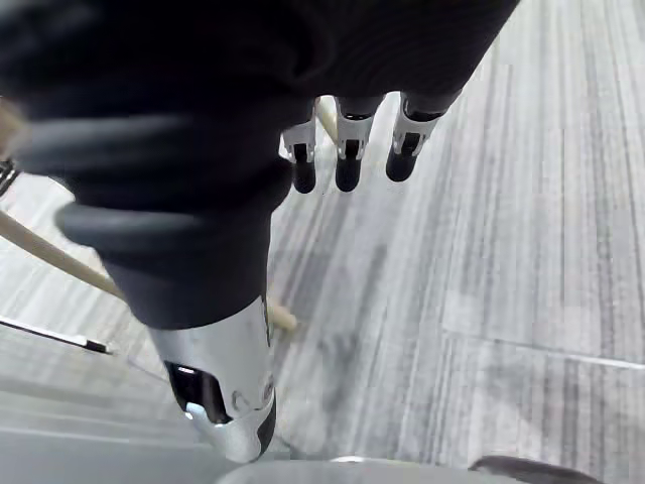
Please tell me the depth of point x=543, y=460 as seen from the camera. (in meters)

Roughly 0.263 meters

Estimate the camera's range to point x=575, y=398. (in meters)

Roughly 0.274 meters

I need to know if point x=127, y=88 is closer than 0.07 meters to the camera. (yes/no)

Yes

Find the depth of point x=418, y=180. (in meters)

Roughly 0.495 meters

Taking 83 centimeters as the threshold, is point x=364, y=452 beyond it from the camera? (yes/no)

No

